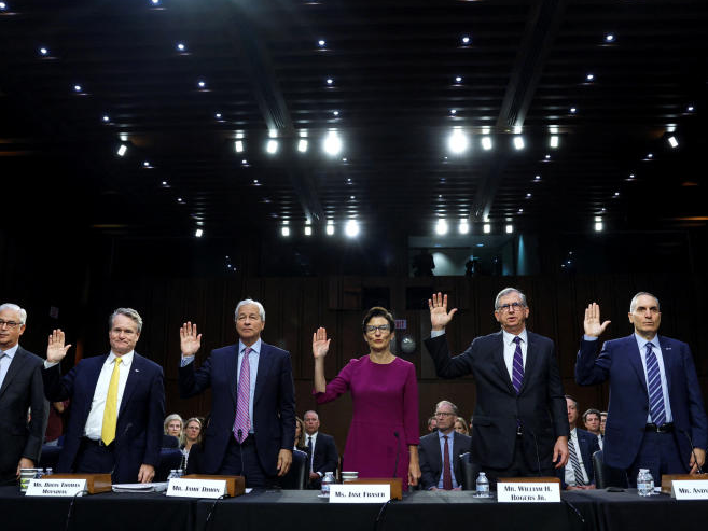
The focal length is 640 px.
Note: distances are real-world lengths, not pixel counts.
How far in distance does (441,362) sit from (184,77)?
546 cm

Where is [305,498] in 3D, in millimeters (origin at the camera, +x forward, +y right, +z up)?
(2145, -159, -775)

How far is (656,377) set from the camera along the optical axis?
9.58ft

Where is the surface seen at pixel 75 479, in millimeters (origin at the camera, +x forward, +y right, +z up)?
(2137, -897, -695)

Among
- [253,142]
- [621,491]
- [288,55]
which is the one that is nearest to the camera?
[621,491]

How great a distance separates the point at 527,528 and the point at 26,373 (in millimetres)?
2891

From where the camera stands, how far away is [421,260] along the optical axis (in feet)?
40.8

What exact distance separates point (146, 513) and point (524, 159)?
26.0 feet

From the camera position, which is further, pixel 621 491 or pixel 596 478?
pixel 596 478

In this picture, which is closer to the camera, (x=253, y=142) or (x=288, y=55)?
(x=288, y=55)

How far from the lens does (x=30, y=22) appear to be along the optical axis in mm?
6386

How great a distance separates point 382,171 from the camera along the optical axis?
31.7 ft

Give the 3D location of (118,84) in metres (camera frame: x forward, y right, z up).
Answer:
(7.48, -2.67, 2.06)

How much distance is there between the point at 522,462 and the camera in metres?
2.75

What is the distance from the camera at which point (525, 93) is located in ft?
24.1

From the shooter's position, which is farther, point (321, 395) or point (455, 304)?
point (455, 304)

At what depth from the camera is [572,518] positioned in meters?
1.88

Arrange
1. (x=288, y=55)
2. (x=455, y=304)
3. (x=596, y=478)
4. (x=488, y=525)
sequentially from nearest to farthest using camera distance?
(x=488, y=525)
(x=596, y=478)
(x=288, y=55)
(x=455, y=304)

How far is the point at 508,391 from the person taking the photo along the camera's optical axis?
2891 mm

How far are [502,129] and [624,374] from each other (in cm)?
578

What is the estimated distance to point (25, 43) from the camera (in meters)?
6.73

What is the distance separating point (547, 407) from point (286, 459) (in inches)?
50.8

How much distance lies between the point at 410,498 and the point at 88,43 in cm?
620
